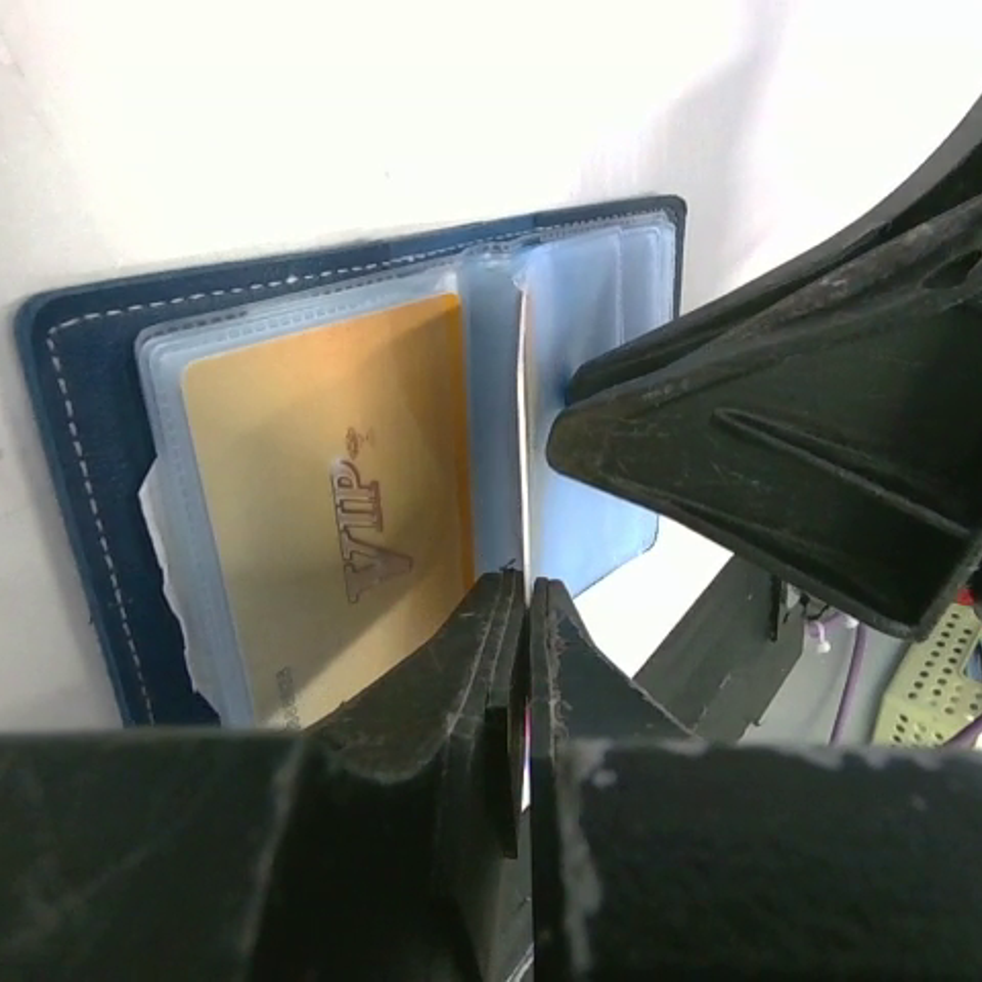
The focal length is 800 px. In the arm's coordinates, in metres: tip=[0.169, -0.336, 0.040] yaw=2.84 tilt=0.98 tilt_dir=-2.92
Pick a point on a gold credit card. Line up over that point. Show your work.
Gold credit card: pixel (328, 430)
Spot straight below the gripper: (433, 542)
Error right in the image: about -0.022 m
Error up in the image: about 0.031 m
Image right, in the arm's axes = (cos(yaw), sin(yaw)) = (cos(2.84), sin(2.84)) = (-0.955, 0.297)
Image up, in the arm's axes = (-sin(yaw), cos(yaw)) = (-0.297, -0.955)
Move = error right * image right + error up * image up = -0.022 * (-0.955, 0.297) + 0.031 * (-0.297, -0.955) = (0.012, -0.036) m
Target = tip + move = (0.169, -0.336) + (0.012, -0.036) = (0.181, -0.372) m
Distance to move = sqrt(0.012^2 + (-0.036)^2) = 0.038 m
Already lined up (within 0.02 m)? 0.038 >= 0.02, so no
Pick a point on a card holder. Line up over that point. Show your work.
Card holder: pixel (109, 348)
Spot straight below the gripper: (433, 542)
Error right in the image: about -0.052 m
Error up in the image: about 0.052 m
Image right, in the arm's axes = (cos(yaw), sin(yaw)) = (cos(2.84), sin(2.84)) = (-0.955, 0.297)
Image up, in the arm's axes = (-sin(yaw), cos(yaw)) = (-0.297, -0.955)
Move = error right * image right + error up * image up = -0.052 * (-0.955, 0.297) + 0.052 * (-0.297, -0.955) = (0.034, -0.065) m
Target = tip + move = (0.169, -0.336) + (0.034, -0.065) = (0.203, -0.401) m
Distance to move = sqrt(0.034^2 + (-0.065)^2) = 0.073 m
Already lined up (within 0.02 m)? 0.073 >= 0.02, so no
